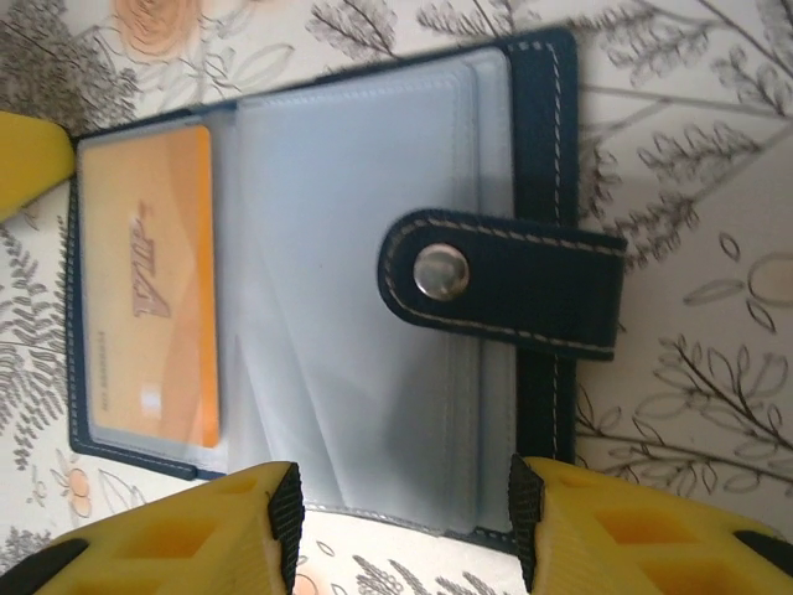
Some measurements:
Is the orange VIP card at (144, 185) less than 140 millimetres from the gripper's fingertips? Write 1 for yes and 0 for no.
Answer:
1
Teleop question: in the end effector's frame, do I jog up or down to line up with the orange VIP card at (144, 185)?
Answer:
up
